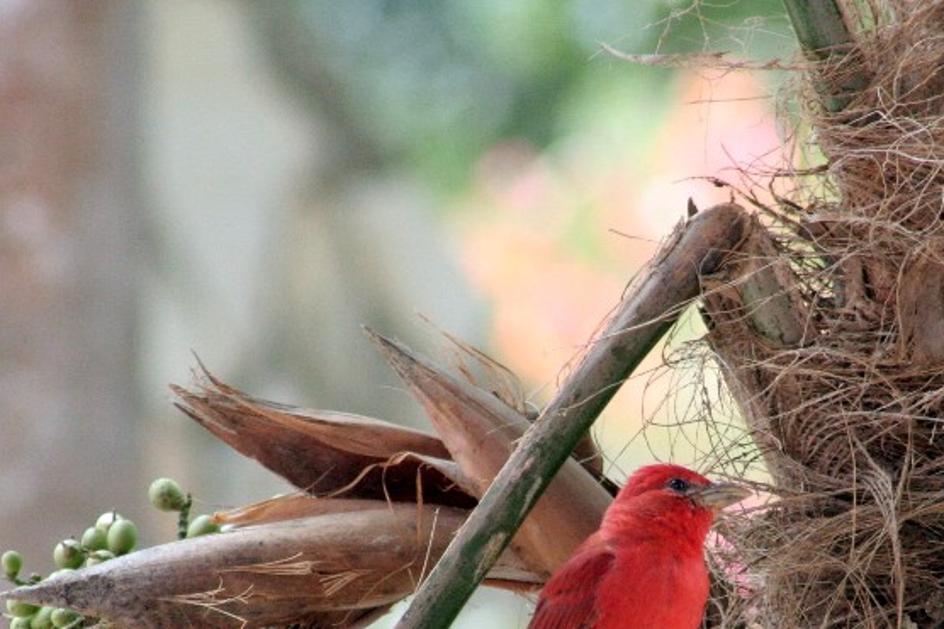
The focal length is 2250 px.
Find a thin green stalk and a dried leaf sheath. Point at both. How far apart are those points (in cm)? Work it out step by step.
Thin green stalk: pixel (530, 475), depth ≈ 90.1 cm
Dried leaf sheath: pixel (270, 573), depth ≈ 94.6 cm
Gap in the image plane ≈ 11.9 cm
Depth gap = 94.6 - 90.1 = 4.5 cm
Total distance = √(gap in the image plane² + depth gap²) = √(11.9² + 4.5²) = 12.7 cm
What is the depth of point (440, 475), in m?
1.01
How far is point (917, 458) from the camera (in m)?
1.02
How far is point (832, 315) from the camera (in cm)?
103.8
